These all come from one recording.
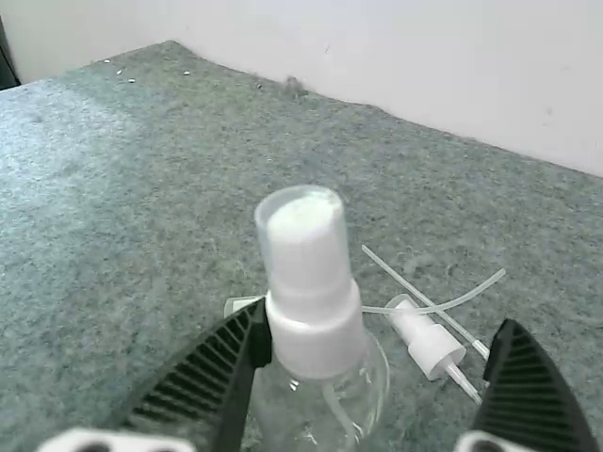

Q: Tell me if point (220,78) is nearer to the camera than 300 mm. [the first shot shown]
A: No
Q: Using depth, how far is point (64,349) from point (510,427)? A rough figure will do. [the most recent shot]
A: 223 mm
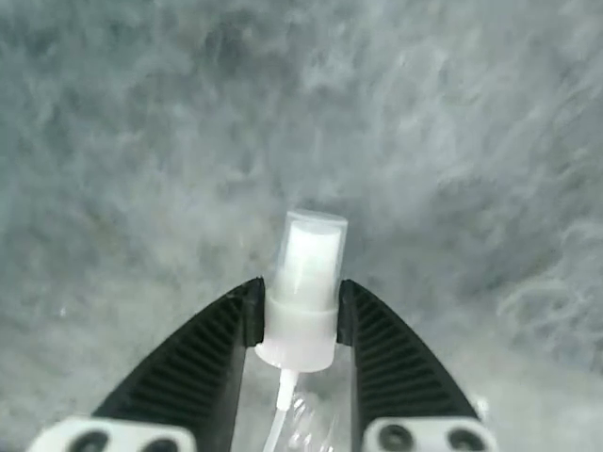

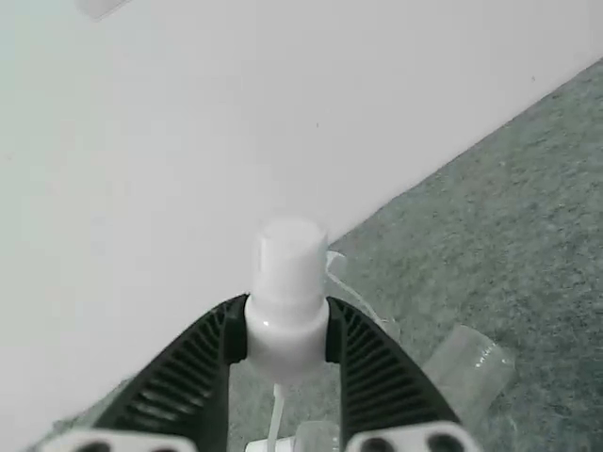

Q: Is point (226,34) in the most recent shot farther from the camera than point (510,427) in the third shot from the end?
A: Yes
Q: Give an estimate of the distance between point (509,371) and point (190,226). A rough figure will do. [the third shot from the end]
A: 230 mm
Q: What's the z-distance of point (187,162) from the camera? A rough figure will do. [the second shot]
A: 124 mm
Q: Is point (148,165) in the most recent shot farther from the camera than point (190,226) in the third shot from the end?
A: Yes
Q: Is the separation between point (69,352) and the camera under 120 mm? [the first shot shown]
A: No
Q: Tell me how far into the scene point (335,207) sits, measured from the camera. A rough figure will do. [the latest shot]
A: 418 mm
